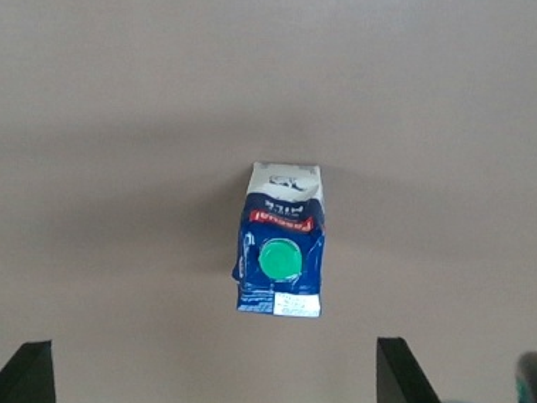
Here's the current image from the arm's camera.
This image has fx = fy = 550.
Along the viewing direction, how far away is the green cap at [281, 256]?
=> Around 45.9 centimetres.
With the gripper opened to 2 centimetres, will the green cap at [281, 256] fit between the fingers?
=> no
